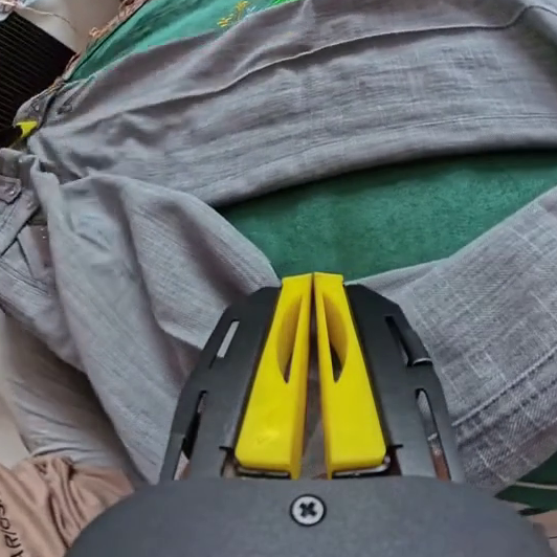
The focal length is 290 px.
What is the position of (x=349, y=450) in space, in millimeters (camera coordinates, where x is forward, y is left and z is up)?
(59, -15, -39)

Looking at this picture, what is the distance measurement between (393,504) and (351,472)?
16 mm

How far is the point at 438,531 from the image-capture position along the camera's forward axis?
35 mm

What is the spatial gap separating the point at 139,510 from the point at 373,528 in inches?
1.77

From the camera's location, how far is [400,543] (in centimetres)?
3.5

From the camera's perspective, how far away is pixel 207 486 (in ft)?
0.160

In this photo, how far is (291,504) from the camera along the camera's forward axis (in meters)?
0.045

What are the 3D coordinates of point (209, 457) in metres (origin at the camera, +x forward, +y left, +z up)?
(0.060, 0.017, -0.041)

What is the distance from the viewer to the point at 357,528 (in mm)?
39

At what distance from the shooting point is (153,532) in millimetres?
40

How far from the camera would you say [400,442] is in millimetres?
58

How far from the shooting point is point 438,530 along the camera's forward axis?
0.035 metres

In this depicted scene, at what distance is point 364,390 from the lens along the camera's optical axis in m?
0.072

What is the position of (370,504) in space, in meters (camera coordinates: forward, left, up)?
(0.042, -0.016, -0.041)

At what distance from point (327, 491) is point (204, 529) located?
2.4 cm

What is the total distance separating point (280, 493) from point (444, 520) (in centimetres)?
3.2
